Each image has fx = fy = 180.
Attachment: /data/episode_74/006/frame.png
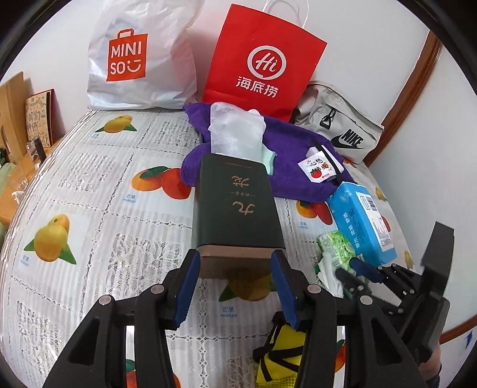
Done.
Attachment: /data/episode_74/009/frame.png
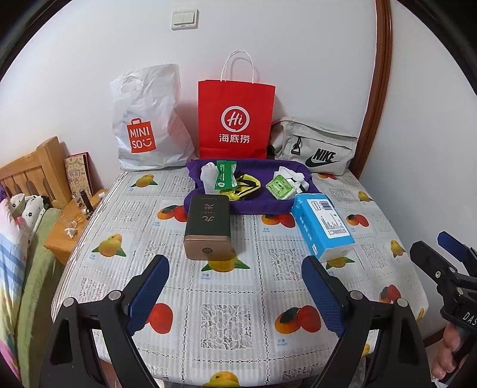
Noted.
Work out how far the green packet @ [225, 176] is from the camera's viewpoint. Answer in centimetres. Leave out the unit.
45.8
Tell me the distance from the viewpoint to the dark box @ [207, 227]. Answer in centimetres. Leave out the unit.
31.2
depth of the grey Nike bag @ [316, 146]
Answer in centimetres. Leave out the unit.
56.0
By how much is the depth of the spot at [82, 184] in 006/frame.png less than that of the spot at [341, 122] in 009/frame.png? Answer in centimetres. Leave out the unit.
45.9
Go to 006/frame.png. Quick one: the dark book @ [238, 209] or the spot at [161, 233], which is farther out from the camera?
spot at [161, 233]
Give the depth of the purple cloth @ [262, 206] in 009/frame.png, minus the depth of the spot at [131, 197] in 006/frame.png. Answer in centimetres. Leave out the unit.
21.6
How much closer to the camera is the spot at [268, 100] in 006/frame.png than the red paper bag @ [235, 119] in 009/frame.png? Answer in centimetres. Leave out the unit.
13.6
